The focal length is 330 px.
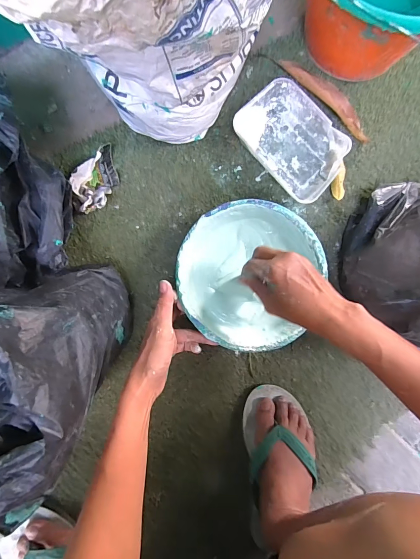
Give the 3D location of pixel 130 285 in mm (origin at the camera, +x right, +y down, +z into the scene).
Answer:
(-120, 9, 492)

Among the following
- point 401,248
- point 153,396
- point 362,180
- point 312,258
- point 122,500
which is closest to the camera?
point 122,500

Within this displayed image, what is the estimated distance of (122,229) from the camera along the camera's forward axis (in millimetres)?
489

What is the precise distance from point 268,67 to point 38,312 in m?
0.494

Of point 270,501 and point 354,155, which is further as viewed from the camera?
point 354,155

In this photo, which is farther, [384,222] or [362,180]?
[362,180]

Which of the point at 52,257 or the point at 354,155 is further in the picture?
the point at 354,155

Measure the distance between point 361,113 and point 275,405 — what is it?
0.480 metres

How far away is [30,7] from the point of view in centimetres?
13.2

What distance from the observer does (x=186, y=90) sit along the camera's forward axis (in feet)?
1.254

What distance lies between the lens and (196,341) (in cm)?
43.2

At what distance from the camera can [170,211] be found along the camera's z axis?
1.630ft

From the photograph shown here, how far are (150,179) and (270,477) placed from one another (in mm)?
462

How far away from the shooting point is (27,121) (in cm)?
48.1

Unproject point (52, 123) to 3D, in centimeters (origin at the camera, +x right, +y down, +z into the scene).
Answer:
(-23.6, -23.4, 48.8)

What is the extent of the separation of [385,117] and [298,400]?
471 mm

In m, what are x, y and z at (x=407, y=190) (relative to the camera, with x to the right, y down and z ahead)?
(0.297, -0.134, 0.489)

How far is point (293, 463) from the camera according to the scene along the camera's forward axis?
46.2 centimetres

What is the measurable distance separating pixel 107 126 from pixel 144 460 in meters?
0.459

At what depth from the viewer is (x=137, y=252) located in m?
0.490

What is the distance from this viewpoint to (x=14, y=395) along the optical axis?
252 millimetres

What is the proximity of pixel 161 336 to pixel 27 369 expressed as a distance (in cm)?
13.3

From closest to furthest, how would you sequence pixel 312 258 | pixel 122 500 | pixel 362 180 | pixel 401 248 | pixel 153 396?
1. pixel 122 500
2. pixel 153 396
3. pixel 401 248
4. pixel 312 258
5. pixel 362 180
